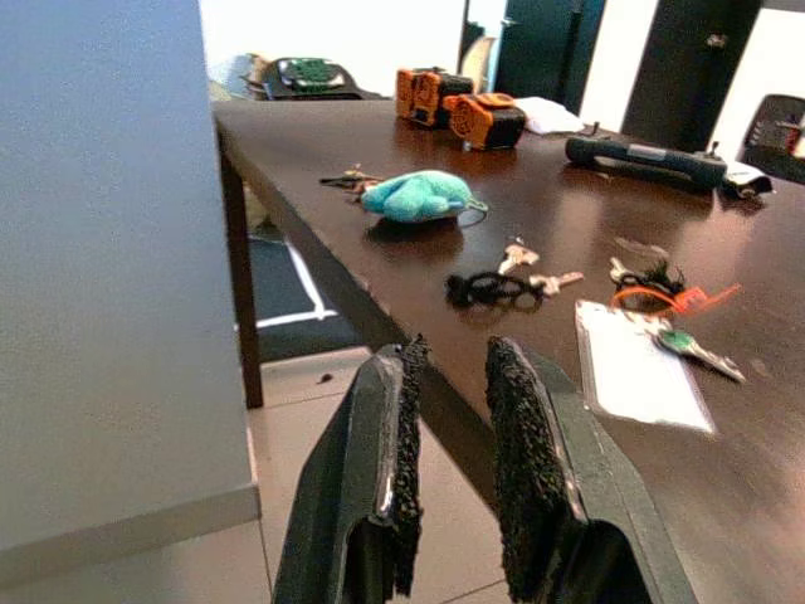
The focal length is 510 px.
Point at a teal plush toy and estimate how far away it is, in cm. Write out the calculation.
Position in the image: (423, 195)
Edges: (363, 205), (469, 189)
Size in pixels = √((469 - 363)² + (205 - 189)²) = 107 px
Physical size ≈ 10.0 cm
Distance from the camera = focal length × physical size / size in pixels = 510 × 10.0 / 107 = 47.7 cm
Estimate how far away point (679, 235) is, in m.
0.49
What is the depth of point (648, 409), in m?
0.25
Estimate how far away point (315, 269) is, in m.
0.48
